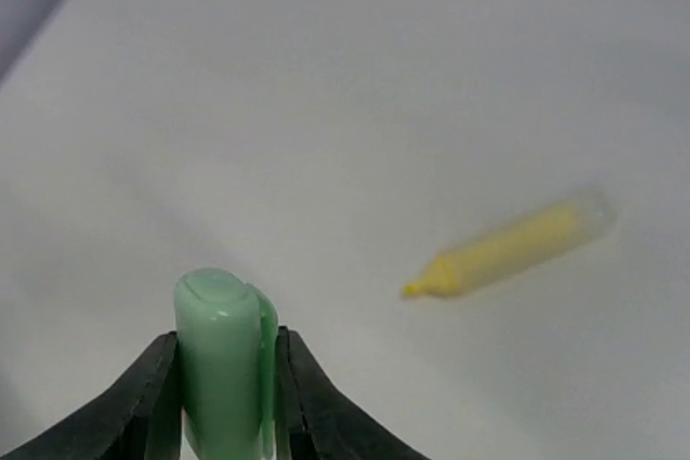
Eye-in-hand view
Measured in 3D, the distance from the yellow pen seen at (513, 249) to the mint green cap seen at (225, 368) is 22.1cm.
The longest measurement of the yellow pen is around 10.4cm.
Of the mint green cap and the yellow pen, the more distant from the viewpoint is the yellow pen.
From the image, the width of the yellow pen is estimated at 2.3cm.
